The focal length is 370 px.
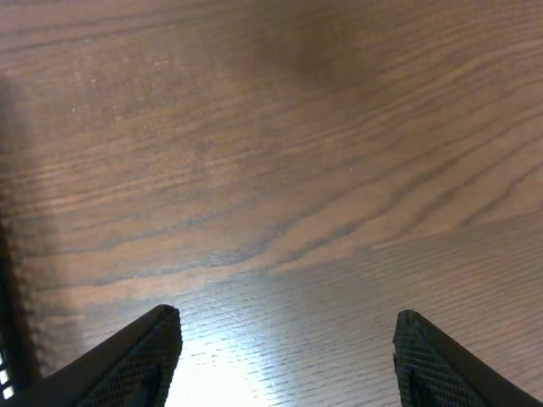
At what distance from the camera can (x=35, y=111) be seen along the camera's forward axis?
0.27 meters

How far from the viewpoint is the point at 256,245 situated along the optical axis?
0.27 metres

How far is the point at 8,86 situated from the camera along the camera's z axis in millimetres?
268

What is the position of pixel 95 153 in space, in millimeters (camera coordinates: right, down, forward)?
(-127, -36, 268)

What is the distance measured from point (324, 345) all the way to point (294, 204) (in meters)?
0.11

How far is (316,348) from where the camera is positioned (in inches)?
10.63

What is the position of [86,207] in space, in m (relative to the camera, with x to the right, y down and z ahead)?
(-0.134, 0.003, 0.270)

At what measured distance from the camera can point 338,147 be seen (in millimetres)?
265

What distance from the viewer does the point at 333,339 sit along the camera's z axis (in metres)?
0.27

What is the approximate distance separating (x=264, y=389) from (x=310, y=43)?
0.840ft

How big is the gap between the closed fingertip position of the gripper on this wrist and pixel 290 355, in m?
0.19

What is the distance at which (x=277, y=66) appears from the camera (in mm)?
265

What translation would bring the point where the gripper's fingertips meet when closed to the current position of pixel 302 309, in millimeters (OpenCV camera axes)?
(20, 43, 174)

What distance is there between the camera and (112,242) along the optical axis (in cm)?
27.0

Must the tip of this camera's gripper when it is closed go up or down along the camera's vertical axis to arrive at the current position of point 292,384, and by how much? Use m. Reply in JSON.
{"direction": "down", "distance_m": 0.100}

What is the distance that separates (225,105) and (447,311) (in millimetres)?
223

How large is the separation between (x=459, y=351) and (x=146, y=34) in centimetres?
27.7

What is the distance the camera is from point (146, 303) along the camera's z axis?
0.27 meters

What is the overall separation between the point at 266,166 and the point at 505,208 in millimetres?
180

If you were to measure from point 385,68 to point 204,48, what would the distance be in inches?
5.20

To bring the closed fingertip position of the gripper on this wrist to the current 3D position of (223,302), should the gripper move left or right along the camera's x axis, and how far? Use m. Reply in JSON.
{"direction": "left", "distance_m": 0.038}

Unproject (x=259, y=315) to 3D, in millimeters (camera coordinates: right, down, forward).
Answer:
(-8, 82, 270)
